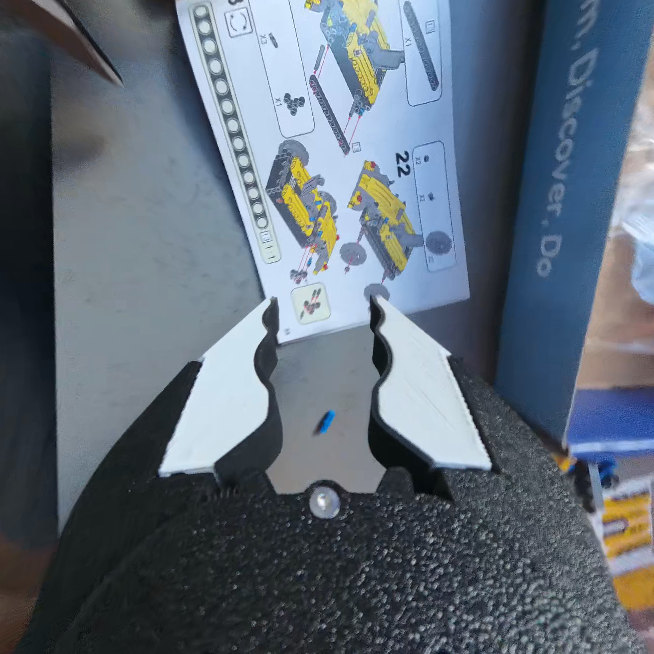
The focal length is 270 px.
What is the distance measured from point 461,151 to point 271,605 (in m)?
0.202

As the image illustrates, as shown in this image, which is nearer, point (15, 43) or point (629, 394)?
point (15, 43)

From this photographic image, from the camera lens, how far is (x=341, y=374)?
0.187 m

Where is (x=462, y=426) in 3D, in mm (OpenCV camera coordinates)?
(35, 26, 71)

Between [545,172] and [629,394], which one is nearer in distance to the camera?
[545,172]

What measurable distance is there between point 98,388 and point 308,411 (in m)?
0.139

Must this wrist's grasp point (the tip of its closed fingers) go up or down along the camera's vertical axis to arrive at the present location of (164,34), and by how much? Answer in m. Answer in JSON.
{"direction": "up", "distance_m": 0.134}

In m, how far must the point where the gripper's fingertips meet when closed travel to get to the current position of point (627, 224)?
0.182

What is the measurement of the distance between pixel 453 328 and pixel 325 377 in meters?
0.091

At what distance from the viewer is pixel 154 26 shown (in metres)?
0.138

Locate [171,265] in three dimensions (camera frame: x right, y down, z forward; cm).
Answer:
(-9.4, -3.7, 16.5)

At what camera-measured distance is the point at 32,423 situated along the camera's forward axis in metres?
0.280

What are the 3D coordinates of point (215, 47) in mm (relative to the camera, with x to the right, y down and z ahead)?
(-55, -136, 134)

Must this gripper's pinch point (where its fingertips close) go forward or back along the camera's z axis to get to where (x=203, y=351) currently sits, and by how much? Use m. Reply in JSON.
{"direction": "forward", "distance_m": 0.026}

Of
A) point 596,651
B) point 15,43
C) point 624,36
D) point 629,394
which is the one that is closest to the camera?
point 596,651

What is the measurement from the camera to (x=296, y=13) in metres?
0.133

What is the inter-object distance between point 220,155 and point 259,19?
2.47 inches

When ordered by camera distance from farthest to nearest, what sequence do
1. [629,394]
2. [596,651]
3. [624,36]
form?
1. [629,394]
2. [624,36]
3. [596,651]

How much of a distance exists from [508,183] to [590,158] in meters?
0.050

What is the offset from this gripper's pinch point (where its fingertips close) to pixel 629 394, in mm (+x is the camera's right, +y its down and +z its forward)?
(200, 59, 28)

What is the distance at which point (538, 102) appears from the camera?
0.462 feet

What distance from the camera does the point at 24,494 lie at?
29.6 cm

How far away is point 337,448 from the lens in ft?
0.658

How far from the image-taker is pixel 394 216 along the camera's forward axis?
0.164m

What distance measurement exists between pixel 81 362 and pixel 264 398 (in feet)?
0.561

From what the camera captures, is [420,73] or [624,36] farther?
[420,73]

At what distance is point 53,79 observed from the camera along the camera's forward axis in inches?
5.54
